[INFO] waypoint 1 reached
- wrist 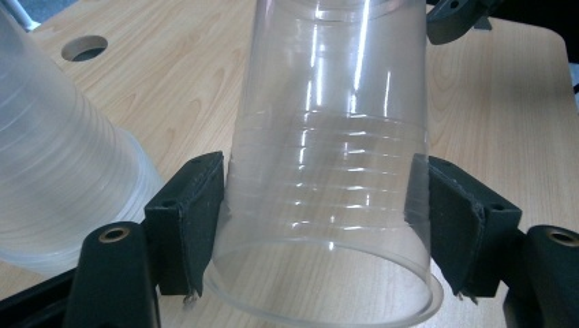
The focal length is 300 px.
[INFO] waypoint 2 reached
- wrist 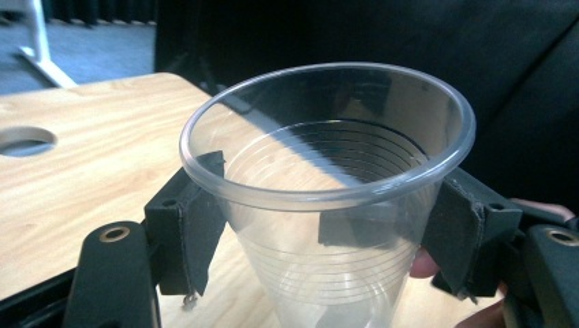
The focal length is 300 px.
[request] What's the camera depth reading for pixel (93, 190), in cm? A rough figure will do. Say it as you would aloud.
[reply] Twenty-seven centimetres
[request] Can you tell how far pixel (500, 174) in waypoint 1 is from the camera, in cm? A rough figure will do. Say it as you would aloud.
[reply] Twenty-four centimetres
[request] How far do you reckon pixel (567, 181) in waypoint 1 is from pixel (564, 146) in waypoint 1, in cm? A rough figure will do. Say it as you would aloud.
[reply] Four centimetres
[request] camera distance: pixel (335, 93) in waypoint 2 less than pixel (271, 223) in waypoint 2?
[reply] Nope
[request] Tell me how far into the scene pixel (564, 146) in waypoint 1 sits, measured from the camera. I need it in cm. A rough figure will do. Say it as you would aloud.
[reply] Twenty-six centimetres
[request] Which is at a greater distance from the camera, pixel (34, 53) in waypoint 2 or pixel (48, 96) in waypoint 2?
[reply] Pixel (34, 53) in waypoint 2
